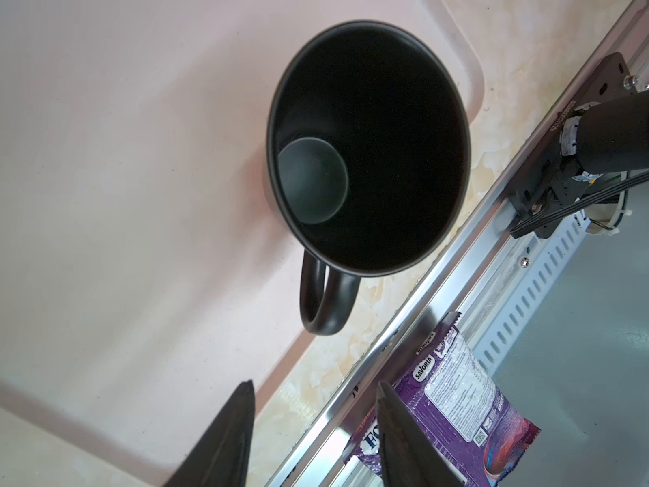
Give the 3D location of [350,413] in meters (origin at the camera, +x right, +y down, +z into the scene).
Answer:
(0.021, 0.131, 0.228)

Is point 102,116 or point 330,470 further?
point 330,470

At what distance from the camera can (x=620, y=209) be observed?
0.310m

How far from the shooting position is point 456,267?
10.04 inches

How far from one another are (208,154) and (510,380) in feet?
1.123

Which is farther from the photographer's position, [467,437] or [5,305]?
[467,437]

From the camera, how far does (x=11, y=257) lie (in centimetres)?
14.6

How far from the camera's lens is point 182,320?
0.584 ft

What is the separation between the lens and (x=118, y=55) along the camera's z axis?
0.506ft

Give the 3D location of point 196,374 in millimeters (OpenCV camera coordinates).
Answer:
(-87, 83, 183)

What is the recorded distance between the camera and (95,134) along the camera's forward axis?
154mm

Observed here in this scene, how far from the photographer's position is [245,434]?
8.2 cm

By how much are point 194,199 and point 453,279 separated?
226mm

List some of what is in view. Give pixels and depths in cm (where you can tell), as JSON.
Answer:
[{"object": "pale tray", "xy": [99, 168], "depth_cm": 15.6}, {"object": "black mug", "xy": [370, 147]}]

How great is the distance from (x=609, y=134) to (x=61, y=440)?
0.458m

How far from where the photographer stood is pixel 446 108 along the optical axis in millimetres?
119

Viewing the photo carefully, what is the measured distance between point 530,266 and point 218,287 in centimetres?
29.7
